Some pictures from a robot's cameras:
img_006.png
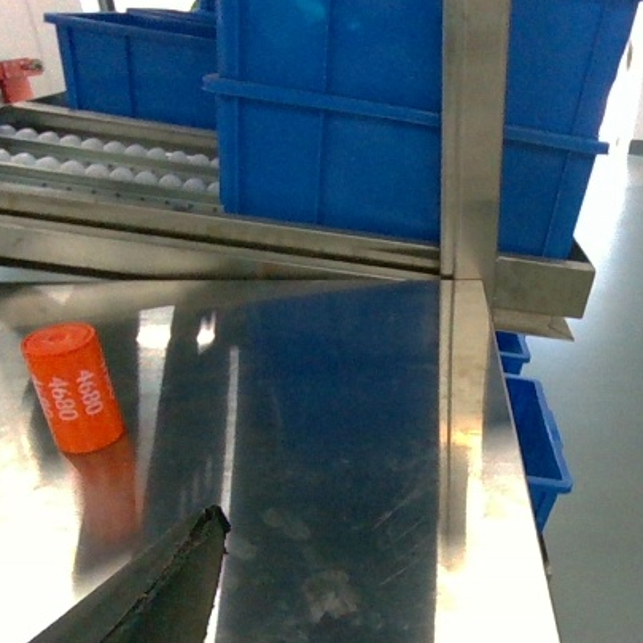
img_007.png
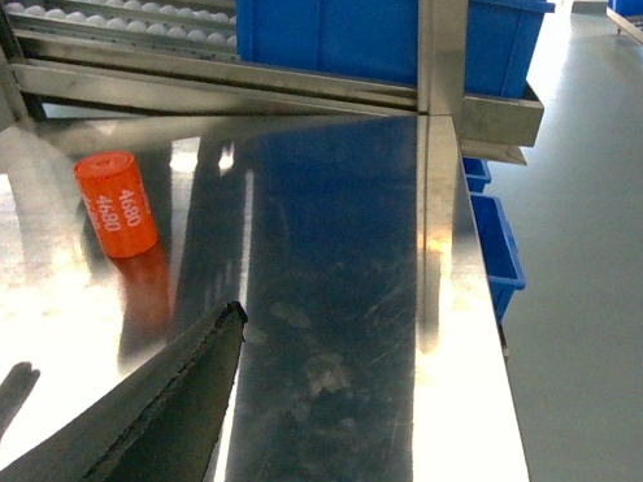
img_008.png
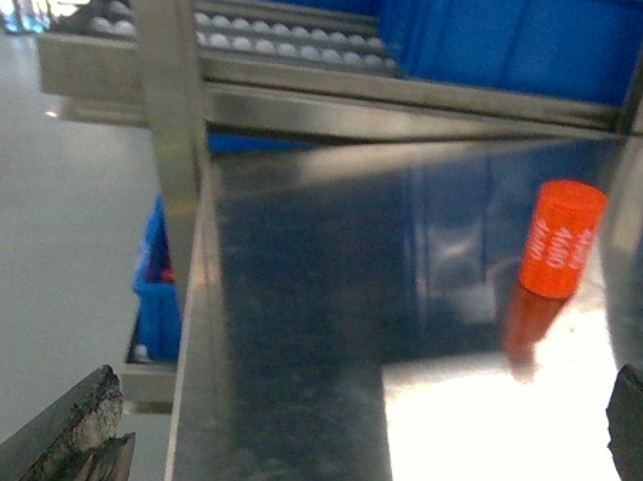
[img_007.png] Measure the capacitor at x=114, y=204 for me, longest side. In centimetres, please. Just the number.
9.3
